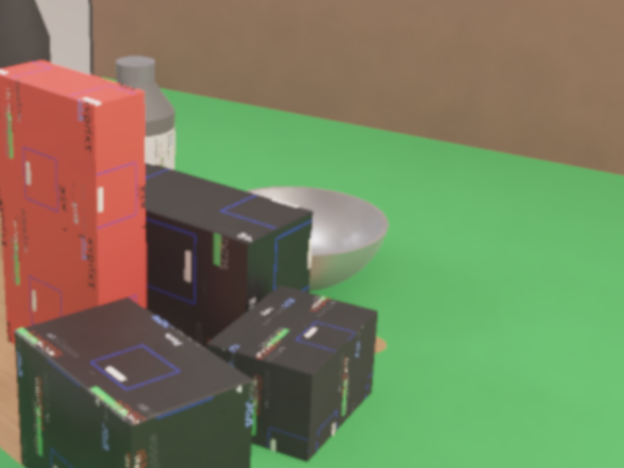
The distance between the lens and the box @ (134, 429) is 54.1 cm.
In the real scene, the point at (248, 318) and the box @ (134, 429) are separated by 16.6 cm, point to point.
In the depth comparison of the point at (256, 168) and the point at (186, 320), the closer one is the point at (186, 320).
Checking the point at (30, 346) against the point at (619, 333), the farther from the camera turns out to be the point at (619, 333).
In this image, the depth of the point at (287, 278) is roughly 75.6 cm.
